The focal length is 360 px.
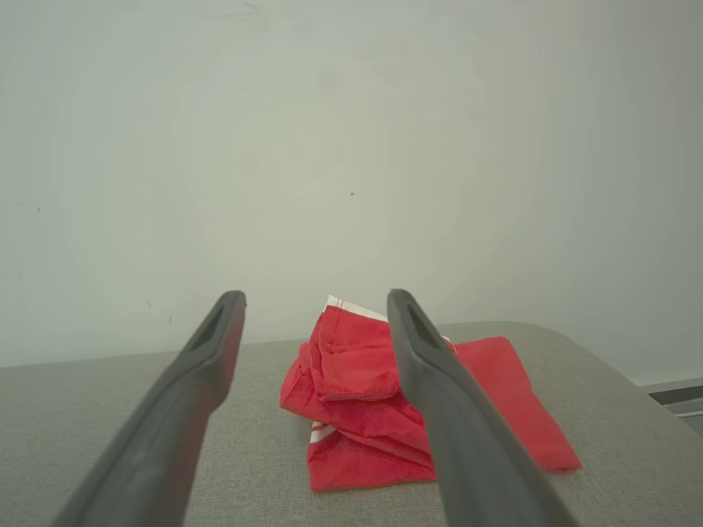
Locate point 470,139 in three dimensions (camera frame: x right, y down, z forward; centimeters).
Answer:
(16.3, -17.0, 52.2)

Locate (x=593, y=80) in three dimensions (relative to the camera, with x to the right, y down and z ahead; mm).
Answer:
(330, -249, 524)

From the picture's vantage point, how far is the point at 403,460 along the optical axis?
0.273m

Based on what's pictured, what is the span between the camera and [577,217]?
0.560 m

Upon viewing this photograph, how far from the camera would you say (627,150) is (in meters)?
0.548

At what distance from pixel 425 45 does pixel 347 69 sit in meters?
0.106

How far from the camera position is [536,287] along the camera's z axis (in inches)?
22.63

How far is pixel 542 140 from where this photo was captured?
531 millimetres

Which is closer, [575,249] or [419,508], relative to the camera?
[419,508]

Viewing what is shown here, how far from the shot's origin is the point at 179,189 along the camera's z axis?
499 millimetres

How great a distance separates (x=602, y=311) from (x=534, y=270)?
14.2 centimetres

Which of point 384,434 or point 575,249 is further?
point 575,249

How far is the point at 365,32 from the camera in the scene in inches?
19.09

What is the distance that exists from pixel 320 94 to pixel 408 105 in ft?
0.388

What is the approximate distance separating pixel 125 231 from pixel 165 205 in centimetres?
7.2

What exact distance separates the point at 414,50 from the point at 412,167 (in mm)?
147

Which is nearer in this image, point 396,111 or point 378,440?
point 378,440

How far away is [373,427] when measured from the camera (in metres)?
0.267

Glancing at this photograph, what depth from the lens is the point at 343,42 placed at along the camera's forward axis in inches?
19.11

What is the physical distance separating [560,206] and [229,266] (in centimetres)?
49.5

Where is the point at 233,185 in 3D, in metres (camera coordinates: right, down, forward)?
(-0.165, -0.109, 0.505)
